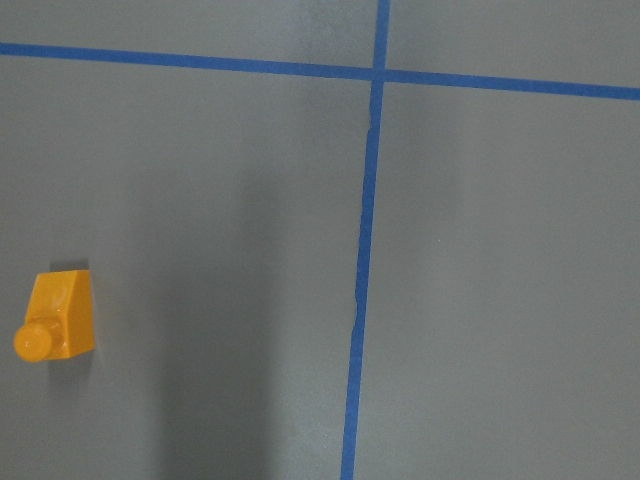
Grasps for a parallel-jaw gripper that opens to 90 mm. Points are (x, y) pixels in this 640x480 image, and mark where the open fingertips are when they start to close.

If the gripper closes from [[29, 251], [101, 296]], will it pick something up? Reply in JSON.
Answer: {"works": false, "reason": "slips"}

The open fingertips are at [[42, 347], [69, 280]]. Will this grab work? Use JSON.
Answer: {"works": false, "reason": "slips"}

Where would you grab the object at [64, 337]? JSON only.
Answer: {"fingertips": [[20, 317], [91, 310]]}

